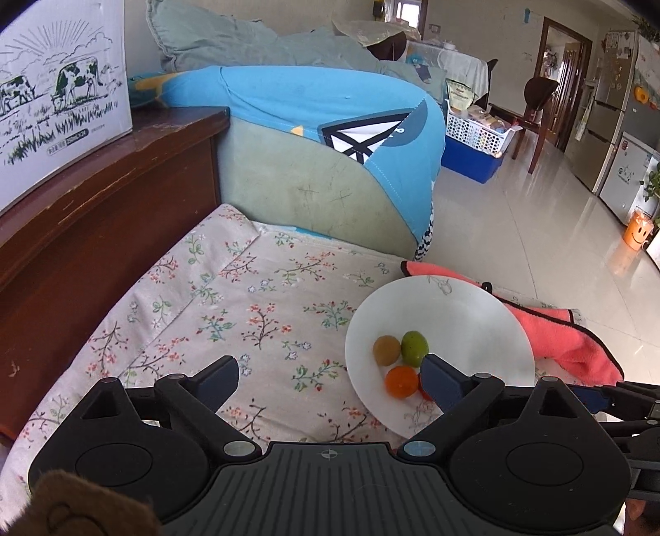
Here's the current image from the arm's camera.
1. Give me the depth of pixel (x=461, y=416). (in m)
roughly 0.072 m
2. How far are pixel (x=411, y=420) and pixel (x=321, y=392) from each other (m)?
roughly 0.086 m
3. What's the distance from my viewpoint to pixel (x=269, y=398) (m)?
roughly 0.261 m
